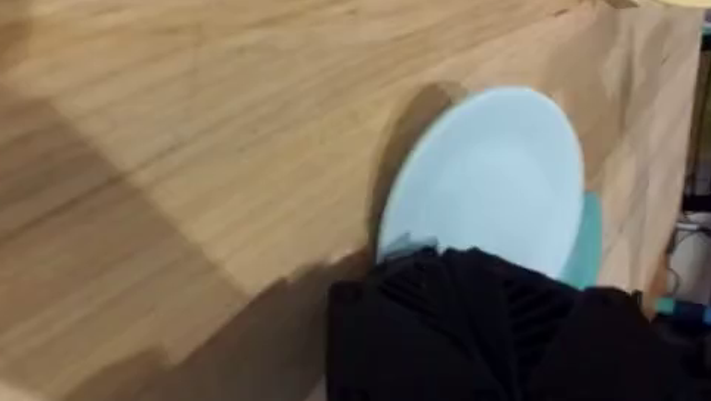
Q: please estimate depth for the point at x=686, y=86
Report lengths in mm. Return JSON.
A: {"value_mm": 852}
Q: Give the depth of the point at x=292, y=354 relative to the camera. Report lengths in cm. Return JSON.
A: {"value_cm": 16.3}
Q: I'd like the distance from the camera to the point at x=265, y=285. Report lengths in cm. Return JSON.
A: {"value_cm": 15.0}
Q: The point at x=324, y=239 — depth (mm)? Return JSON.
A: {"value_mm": 170}
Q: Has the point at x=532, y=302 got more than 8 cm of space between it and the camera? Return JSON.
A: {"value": true}
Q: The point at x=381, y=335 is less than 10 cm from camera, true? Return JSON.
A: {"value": false}
